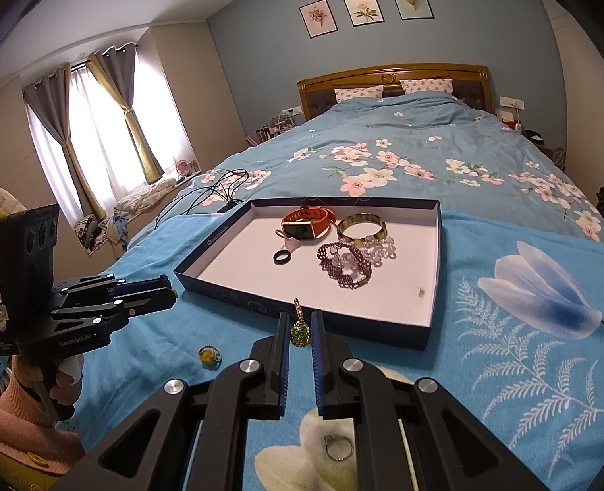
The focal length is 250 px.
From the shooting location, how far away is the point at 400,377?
5.76 inches

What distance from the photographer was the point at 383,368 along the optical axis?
0.515ft

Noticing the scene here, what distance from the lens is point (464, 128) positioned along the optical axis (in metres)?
0.935

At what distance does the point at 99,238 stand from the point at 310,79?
2.430 m

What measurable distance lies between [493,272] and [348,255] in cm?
16.0

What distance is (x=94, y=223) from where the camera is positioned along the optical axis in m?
1.552

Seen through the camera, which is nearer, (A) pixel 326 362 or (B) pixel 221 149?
(A) pixel 326 362

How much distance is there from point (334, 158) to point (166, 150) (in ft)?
7.878

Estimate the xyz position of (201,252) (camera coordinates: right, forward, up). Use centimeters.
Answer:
(-14.2, 32.4, -0.9)

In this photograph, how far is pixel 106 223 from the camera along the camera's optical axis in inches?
65.22

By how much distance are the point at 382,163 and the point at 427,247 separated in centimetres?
46.8

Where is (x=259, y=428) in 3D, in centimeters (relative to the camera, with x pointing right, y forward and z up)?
(-3.1, 13.9, -13.2)

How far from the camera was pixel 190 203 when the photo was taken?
2.972ft

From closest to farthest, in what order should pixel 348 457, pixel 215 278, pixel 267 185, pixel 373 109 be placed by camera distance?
pixel 348 457 < pixel 215 278 < pixel 267 185 < pixel 373 109

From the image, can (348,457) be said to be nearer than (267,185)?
Yes

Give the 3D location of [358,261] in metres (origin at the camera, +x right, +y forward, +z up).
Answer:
(0.059, 0.249, -0.016)

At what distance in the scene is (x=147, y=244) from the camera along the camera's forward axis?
0.473 m

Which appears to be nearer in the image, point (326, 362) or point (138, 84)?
point (326, 362)

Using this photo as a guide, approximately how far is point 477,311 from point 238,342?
22.1cm

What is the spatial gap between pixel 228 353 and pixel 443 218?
29.4 cm

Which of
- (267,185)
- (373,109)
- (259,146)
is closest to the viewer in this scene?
(267,185)

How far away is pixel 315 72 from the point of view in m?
1.968

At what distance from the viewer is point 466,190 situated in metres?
0.470
